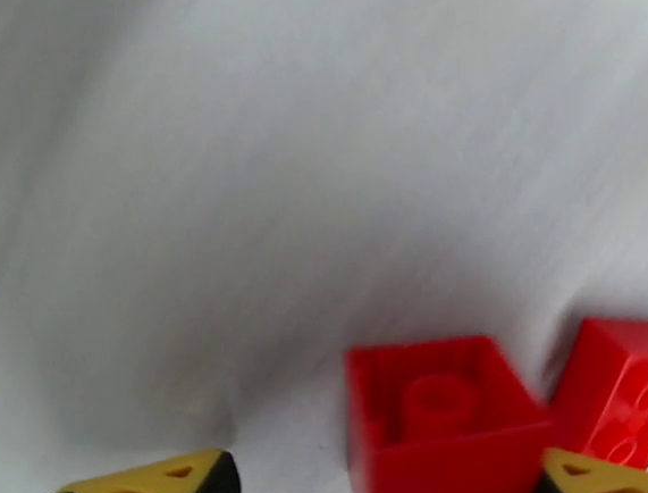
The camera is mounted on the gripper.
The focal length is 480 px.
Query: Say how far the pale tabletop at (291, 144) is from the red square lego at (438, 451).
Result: ~5.4 cm
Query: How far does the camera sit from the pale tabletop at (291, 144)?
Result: ~7.9 cm
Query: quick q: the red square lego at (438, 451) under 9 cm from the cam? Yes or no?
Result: Yes
